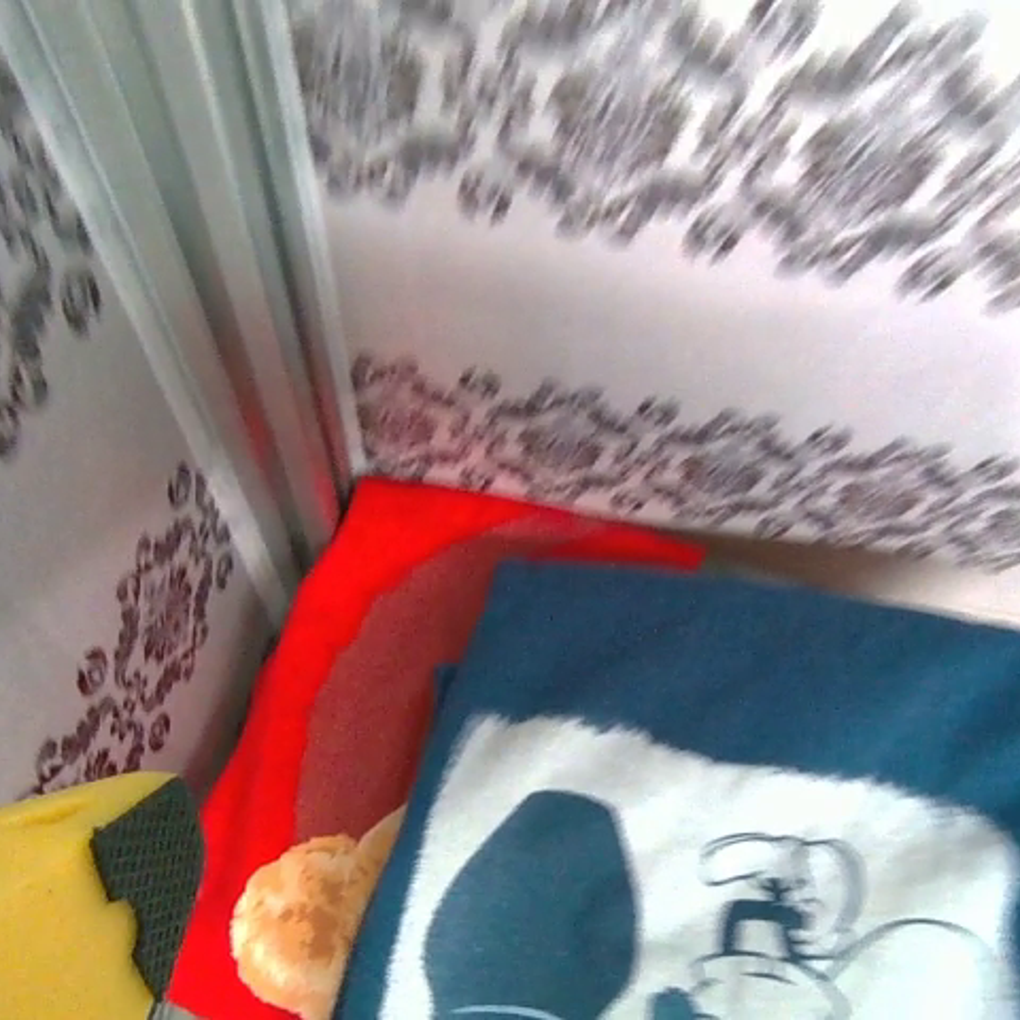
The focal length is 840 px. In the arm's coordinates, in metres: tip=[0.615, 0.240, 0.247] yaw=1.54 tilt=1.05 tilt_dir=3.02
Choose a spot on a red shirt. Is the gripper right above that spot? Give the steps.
Red shirt: pixel (355, 617)
Going straight down, the gripper lands at: (519, 966)
Offset right in the picture ≈ -0.063 m
Offset up in the picture ≈ 0.110 m
Picture right, in the arm's axes = (cos(yaw), sin(yaw)) = (cos(1.54), sin(1.54)) = (0.031, 1.000)
Picture up, in the arm's axes = (-sin(yaw), cos(yaw)) = (-1.000, 0.031)
Move = offset right · picture right + offset up · picture up = -0.063 · (0.031, 1.000) + 0.110 · (-1.000, 0.031) = (-0.112, -0.060) m
Goal = tip + move = (0.615, 0.240) + (-0.112, -0.060) = (0.503, 0.180) m
Length of the move = √((-0.112)² + (-0.060)²) = 0.127 m
Lined up (within 0.02 m)? 0.127 ≥ 0.02, so no
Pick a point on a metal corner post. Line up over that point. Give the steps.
Metal corner post: pixel (217, 360)
Going straight down, the gripper lands at: (519, 966)
Offset right in the picture ≈ -0.099 m
Offset up in the picture ≈ 0.143 m
Picture right, in the arm's axes = (cos(yaw), sin(yaw)) = (cos(1.54), sin(1.54)) = (0.031, 1.000)
Picture up, in the arm's axes = (-sin(yaw), cos(yaw)) = (-1.000, 0.031)
Move = offset right · picture right + offset up · picture up = -0.099 · (0.031, 1.000) + 0.143 · (-1.000, 0.031) = (-0.146, -0.095) m
Goal = tip + move = (0.615, 0.240) + (-0.146, -0.095) = (0.469, 0.145) m
Length of the move = √((-0.146)² + (-0.095)²) = 0.174 m
Already lined up (within 0.02 m)? 0.174 ≥ 0.02, so no
